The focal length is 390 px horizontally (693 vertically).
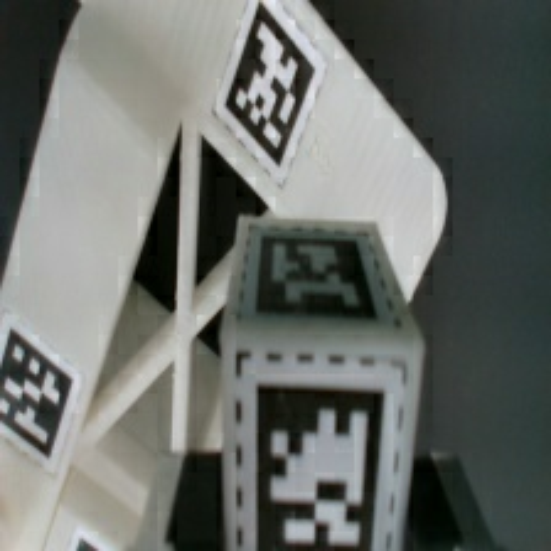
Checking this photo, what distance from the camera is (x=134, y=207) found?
4.57 inches

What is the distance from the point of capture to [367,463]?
2.52 inches

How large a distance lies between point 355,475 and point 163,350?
0.298 ft

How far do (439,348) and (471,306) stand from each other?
23 millimetres

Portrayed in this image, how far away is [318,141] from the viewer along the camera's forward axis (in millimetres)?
121

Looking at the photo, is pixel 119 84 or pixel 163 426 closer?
pixel 119 84

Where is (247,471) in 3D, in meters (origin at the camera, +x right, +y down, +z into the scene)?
(-0.005, 0.018, 0.064)

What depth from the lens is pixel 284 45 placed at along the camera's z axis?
11.5 centimetres

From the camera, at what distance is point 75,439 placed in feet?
0.432

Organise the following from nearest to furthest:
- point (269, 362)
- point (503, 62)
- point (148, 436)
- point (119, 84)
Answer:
point (269, 362) < point (119, 84) < point (148, 436) < point (503, 62)

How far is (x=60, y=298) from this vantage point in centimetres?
12.0

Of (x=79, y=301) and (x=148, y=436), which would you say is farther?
(x=148, y=436)

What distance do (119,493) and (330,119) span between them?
0.110m

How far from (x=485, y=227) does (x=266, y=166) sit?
0.534 feet

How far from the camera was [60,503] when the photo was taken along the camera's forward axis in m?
0.139

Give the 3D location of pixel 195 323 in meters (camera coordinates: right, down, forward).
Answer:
(-0.030, 0.010, 0.136)

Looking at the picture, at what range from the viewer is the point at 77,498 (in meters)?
0.142

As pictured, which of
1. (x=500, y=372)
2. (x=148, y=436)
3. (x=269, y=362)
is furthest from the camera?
(x=500, y=372)

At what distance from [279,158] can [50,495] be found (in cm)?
10.3

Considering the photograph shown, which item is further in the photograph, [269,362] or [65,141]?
[65,141]

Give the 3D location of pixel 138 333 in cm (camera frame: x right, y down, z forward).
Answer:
(-6.5, 1.6, 18.1)

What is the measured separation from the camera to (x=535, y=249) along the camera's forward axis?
9.14 inches

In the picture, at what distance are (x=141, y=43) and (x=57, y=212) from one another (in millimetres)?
38
